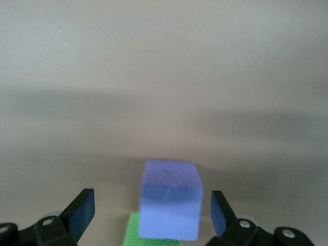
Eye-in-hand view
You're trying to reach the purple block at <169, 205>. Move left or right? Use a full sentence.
The purple block at <169, 205> is positioned to the gripper's right.
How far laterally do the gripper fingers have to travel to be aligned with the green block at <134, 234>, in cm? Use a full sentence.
Measured sideways from the fingers, the position of the green block at <134, 234> is 2.7 cm left.
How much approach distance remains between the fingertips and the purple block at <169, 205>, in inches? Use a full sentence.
Along where the gripper points, the separation between its tips and the purple block at <169, 205> is 0.8 in.
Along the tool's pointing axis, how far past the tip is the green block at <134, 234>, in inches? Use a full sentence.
Along where the gripper points, the separation between its tips and the green block at <134, 234> is 2.5 in.
